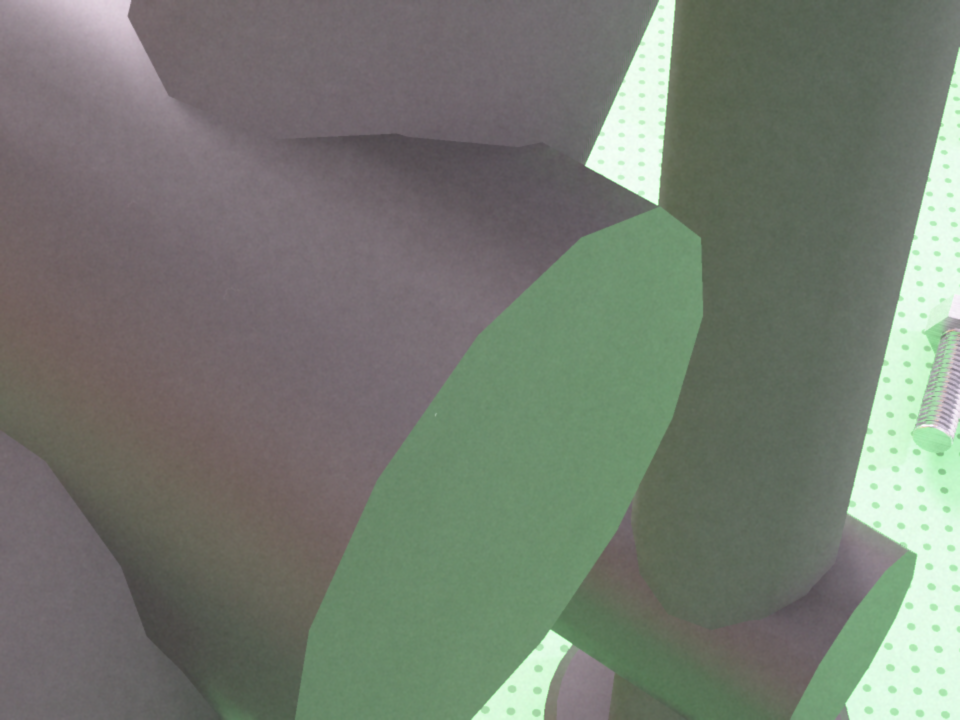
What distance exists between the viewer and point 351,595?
0.659ft

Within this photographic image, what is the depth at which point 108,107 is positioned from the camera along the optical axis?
0.704ft

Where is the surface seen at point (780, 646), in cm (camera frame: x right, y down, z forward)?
(8.3, 7.9, 54.5)

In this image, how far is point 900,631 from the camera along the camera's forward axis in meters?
0.715

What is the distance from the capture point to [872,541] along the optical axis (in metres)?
0.564

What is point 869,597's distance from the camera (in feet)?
1.810

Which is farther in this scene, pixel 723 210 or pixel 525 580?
pixel 723 210

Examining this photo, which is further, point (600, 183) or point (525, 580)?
point (525, 580)

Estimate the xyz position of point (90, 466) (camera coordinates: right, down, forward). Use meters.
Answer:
(-0.041, 0.011, 0.208)

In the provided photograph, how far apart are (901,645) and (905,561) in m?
0.151

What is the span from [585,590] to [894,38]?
9.37 inches

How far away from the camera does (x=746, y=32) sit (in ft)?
1.257

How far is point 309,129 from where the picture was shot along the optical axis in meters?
0.212

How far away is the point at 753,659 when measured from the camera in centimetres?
54.9

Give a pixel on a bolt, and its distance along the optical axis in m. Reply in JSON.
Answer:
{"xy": [941, 380], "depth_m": 0.768}

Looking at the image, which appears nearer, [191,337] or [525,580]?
[191,337]

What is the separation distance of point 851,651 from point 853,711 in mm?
130

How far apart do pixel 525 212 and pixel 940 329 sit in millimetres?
609
